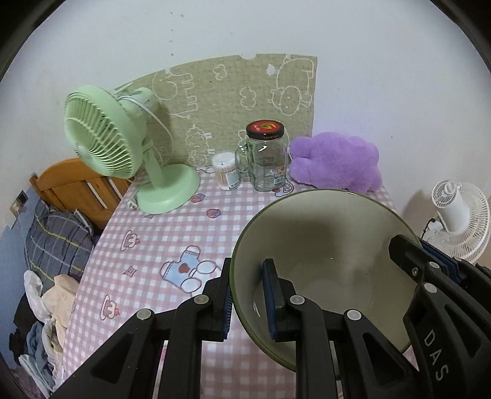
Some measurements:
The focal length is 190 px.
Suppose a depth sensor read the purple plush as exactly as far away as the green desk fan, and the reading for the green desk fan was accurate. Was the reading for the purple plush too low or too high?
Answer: too low
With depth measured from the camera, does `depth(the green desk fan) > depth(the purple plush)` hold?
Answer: no
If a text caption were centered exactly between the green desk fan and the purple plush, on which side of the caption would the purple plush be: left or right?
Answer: right
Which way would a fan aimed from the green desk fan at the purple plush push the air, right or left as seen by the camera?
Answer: right
